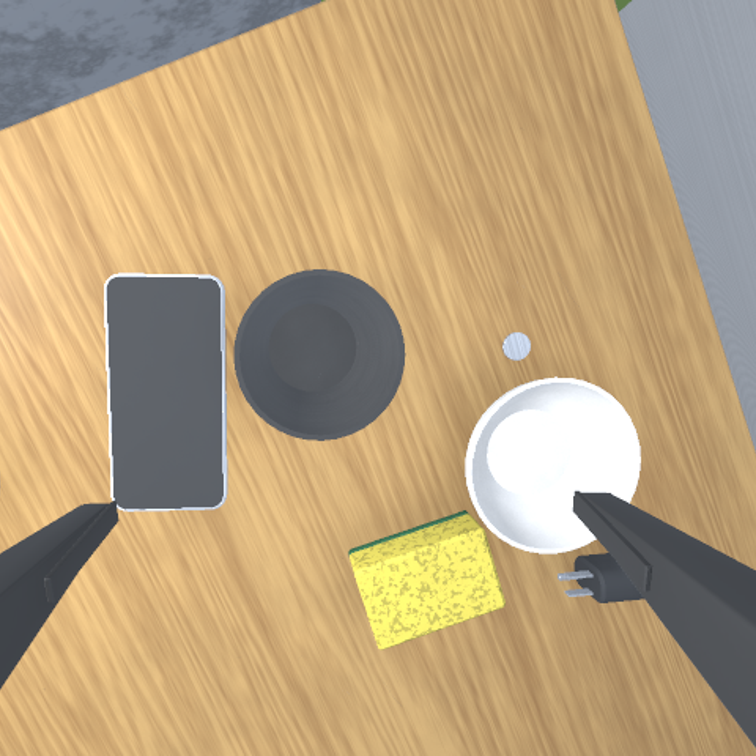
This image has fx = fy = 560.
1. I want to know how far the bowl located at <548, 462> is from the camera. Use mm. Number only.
388
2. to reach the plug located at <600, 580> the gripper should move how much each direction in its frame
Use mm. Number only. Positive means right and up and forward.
[171, -157, 212]
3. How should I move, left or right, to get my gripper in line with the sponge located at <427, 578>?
right
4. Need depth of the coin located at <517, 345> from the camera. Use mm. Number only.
378
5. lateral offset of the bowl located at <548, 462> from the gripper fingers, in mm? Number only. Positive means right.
144
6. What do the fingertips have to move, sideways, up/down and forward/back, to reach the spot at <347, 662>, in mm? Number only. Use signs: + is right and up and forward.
[6, -229, 222]
